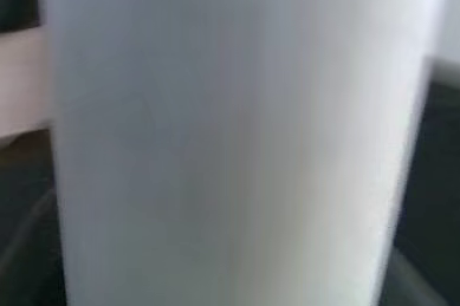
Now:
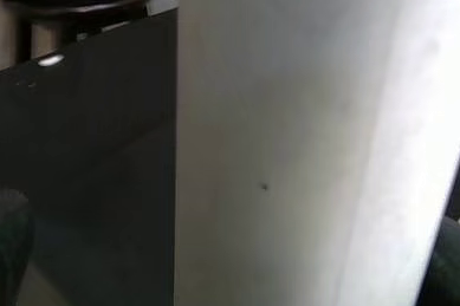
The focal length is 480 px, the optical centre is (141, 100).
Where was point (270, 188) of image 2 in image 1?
moved
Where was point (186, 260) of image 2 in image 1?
on the gripper
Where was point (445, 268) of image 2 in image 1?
on the gripper
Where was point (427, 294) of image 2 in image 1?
on the gripper
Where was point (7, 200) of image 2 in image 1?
on the gripper
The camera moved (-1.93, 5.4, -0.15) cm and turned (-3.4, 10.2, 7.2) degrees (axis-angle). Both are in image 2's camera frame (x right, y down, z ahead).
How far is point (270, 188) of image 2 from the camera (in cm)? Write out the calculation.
Match in image 1: it moved, so can't triangulate
Estimated depth ≈ 6.0 cm
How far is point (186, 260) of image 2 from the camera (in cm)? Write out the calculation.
Match in image 1: it moves with the camera, so can't triangulate
Estimated depth ≈ 7.3 cm
